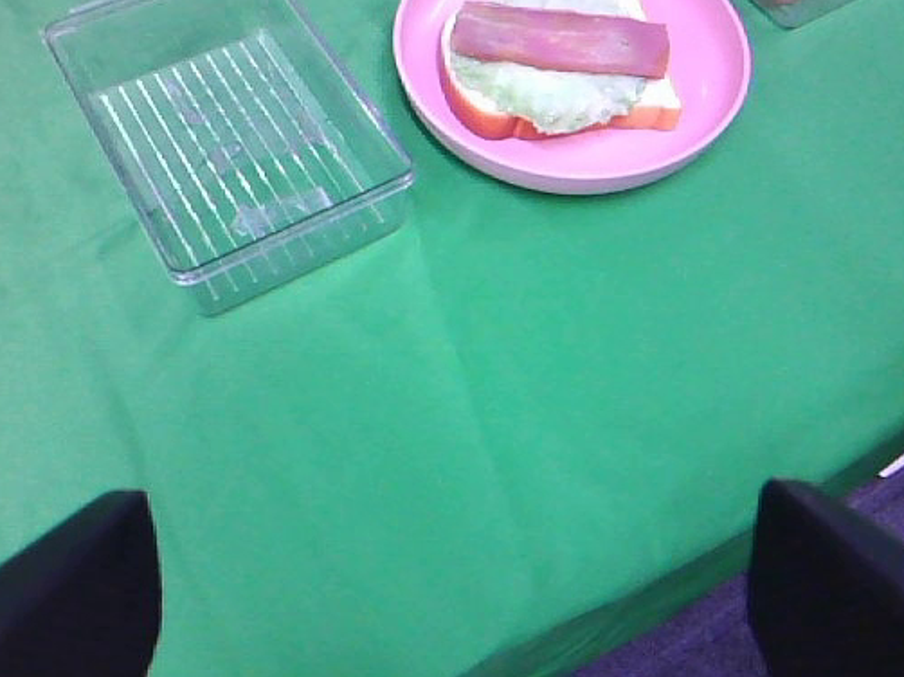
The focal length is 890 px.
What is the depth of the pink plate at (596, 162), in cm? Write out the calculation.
Actual size ≈ 20.9 cm
Opposite edges: (395, 57), (750, 57)
Apparent size = 750 − 395 = 355 px
Distance from the camera = focal length × actual size / apparent size = 890 × 20.9 / 355 = 52.4 cm
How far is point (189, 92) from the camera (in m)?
0.535
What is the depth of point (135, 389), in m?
0.441
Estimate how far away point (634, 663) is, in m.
1.120
